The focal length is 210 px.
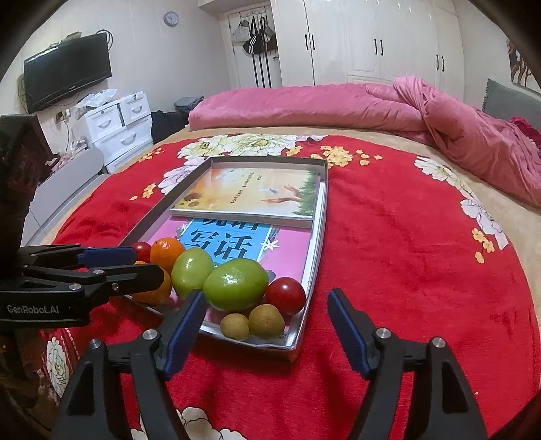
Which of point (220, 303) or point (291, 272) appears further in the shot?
point (291, 272)

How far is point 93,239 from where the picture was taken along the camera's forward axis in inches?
11.36

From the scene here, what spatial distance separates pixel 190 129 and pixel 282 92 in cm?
43.5

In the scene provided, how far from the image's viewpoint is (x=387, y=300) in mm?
159

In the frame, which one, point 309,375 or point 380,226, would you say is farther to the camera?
point 380,226

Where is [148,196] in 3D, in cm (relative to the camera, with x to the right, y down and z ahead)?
(-22.2, -7.5, 33.6)

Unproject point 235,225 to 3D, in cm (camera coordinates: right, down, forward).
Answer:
(-4.2, -1.5, 25.9)

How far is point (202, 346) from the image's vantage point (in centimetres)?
15.2

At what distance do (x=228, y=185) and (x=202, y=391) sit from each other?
284mm

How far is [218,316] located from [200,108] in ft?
2.842

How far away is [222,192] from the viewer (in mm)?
310

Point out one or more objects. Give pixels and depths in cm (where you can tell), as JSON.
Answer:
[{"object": "red floral blanket", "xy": [405, 237], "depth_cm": 20.6}, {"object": "rumpled pink quilt", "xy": [338, 105], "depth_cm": 56.2}, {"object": "black television", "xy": [68, 74]}, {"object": "hook rack", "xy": [253, 13]}]

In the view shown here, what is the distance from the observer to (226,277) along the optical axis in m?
0.156

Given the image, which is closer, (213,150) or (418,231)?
(418,231)

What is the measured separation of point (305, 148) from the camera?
411mm

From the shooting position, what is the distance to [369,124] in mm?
551

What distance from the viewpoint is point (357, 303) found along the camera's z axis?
0.532 feet

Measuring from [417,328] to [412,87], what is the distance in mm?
856
